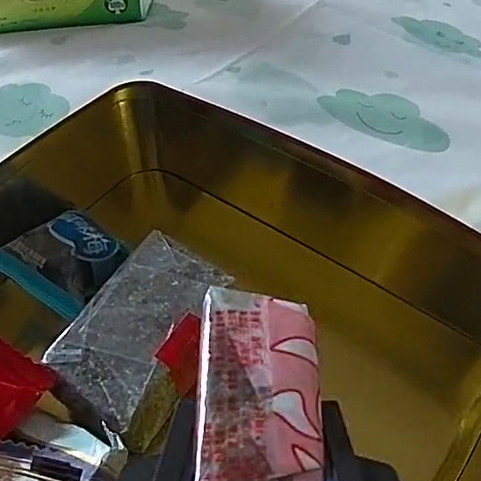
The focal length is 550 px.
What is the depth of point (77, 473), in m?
0.120
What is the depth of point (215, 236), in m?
0.215
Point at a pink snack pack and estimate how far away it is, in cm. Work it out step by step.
Position in the image: (261, 402)
Edge pixels: (199, 421), (321, 424)
Size in pixels = √((321 - 199)² + (424 - 421)²) = 122 px
Actual size ≈ 2.3 cm
Distance = focal length × actual size / size in pixels = 550 × 2.3 / 122 = 10.4 cm
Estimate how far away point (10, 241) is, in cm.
18.7
